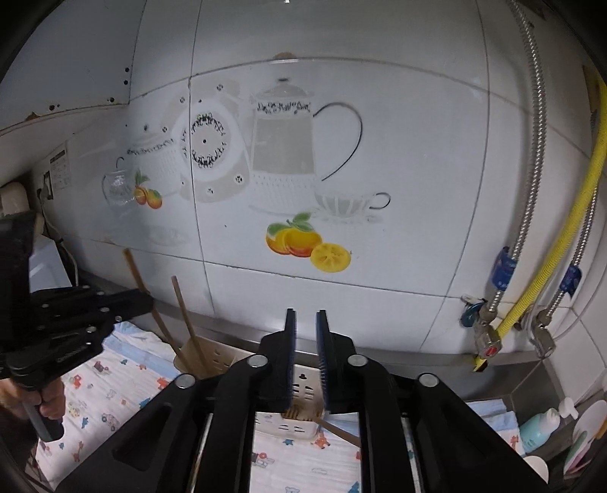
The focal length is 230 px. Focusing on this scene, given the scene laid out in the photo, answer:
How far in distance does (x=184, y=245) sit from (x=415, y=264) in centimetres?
30.7

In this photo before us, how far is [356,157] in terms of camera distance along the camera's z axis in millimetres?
208

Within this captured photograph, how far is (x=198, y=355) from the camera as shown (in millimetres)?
283

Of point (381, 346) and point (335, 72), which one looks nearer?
point (335, 72)

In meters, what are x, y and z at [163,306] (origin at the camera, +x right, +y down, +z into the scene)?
(-0.259, 0.091, 0.374)

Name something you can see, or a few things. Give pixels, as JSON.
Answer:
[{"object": "yellow hose", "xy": [570, 239]}]

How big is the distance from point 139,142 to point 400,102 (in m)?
0.33

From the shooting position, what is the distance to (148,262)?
0.35 meters

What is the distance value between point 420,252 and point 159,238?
14.18 inches

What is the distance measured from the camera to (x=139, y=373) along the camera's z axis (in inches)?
13.49

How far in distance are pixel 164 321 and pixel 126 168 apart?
0.28 m

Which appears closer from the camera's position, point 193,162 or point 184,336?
point 193,162

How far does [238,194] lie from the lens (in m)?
0.25

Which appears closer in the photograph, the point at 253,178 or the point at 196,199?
the point at 253,178

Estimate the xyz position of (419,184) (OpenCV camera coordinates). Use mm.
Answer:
(117, -73, 204)

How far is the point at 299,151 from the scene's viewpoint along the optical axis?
21.6cm

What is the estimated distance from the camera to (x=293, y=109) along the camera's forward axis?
196 mm

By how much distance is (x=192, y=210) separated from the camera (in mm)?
276
